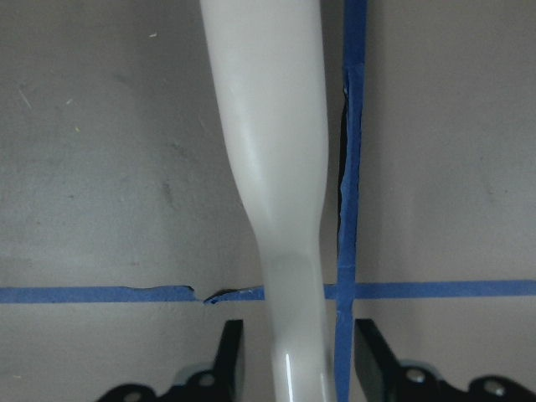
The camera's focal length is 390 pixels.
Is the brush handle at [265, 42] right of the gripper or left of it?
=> left
